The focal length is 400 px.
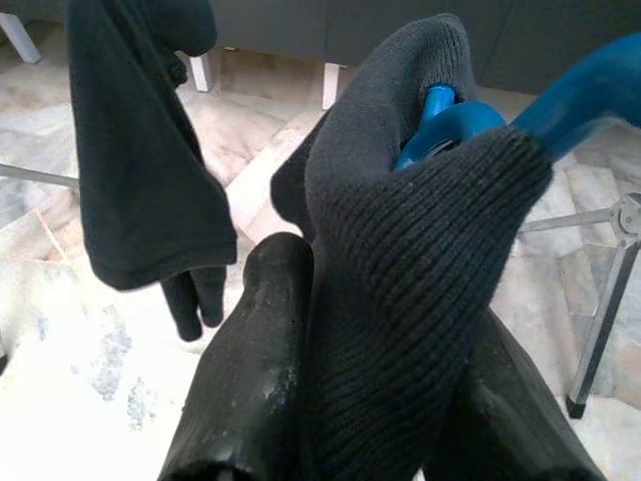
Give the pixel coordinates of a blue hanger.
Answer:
[451,115]

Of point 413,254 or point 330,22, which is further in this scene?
point 330,22

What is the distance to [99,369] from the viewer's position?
0.74 metres

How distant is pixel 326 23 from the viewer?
2.890ft

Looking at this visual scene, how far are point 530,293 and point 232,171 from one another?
76.3 centimetres

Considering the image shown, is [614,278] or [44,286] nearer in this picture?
[614,278]

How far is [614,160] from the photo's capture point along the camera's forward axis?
108.3 centimetres

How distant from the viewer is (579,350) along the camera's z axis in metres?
0.80

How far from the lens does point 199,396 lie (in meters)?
0.06

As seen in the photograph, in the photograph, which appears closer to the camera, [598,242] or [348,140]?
[348,140]

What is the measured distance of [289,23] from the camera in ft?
2.95

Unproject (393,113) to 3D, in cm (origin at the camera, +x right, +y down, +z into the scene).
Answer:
(1.7, -3.0, 9.5)

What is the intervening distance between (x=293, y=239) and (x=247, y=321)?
0.03 metres

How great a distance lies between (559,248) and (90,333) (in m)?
1.04

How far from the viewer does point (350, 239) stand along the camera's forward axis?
0.06 meters

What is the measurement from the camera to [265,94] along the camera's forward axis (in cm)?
121.6

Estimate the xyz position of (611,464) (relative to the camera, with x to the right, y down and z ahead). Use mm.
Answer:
(500, 381, 684)

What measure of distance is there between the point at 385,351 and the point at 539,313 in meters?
0.92
